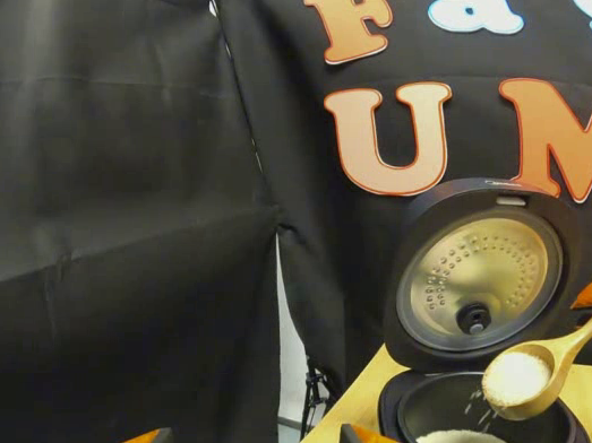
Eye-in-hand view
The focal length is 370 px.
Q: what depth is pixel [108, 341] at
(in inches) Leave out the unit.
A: 22.5
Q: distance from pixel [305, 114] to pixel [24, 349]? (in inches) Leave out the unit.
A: 38.1
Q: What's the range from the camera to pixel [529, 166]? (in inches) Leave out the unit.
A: 26.1
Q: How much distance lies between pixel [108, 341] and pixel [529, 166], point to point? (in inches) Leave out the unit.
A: 37.4
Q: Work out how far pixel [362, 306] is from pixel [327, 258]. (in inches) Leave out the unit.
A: 7.8
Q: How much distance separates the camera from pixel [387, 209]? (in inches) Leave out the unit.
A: 35.9
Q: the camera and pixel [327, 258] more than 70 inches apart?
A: No.
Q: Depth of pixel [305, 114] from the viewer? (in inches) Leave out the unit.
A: 41.0
